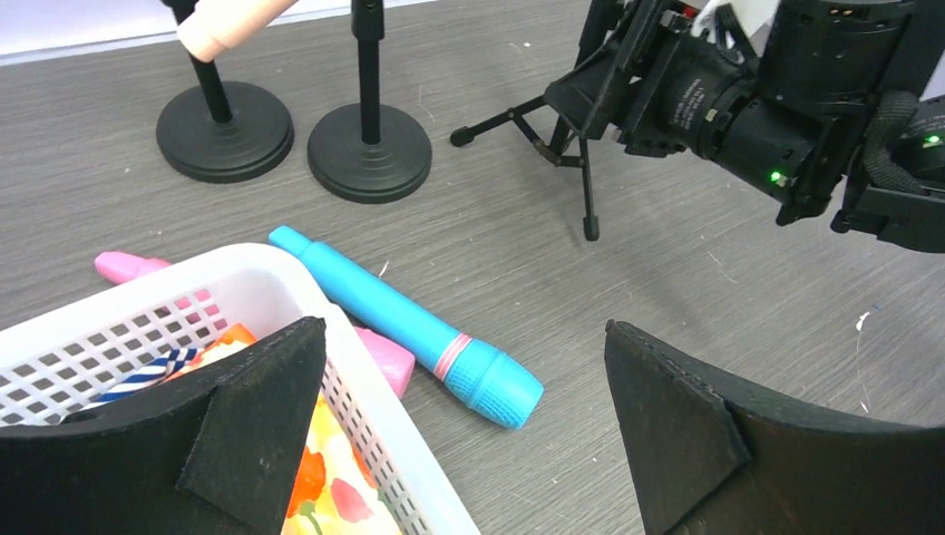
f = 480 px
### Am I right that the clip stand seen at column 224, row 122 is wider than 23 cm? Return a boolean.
False

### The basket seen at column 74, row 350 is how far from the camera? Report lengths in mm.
About 252 mm.

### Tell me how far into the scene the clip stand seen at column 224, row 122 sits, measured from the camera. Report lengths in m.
It's 0.413 m away.

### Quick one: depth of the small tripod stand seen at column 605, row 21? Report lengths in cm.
33.6 cm.

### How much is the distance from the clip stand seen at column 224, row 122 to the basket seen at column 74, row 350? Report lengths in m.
Looks like 0.234 m.

